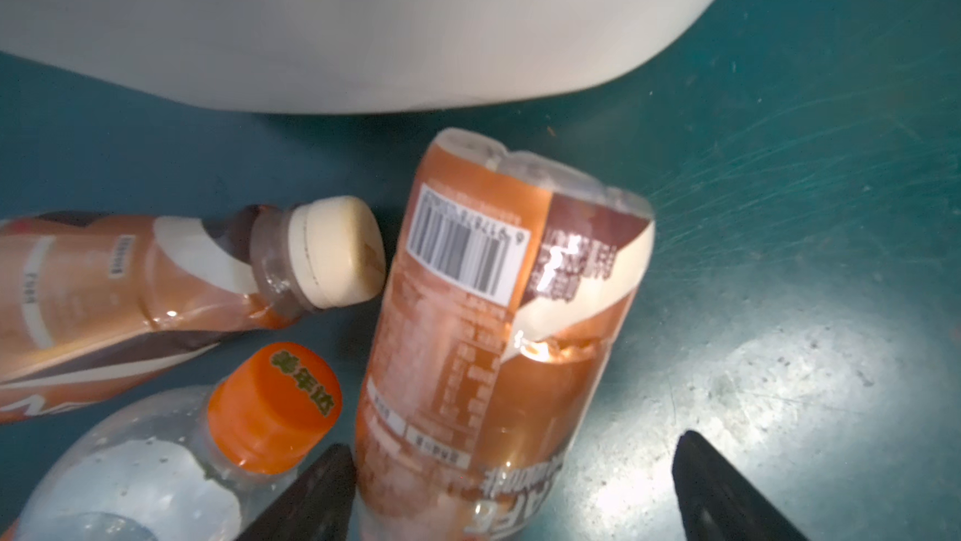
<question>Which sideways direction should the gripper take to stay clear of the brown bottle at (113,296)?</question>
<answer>Right.</answer>
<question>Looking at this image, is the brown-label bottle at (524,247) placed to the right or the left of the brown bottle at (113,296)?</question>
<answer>Right.</answer>
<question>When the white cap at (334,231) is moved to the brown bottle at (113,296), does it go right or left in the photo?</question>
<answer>Left.</answer>
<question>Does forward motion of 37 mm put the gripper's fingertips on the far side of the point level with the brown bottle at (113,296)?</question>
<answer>Yes.</answer>
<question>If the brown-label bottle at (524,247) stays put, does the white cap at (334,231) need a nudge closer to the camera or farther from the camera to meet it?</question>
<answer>Closer.</answer>
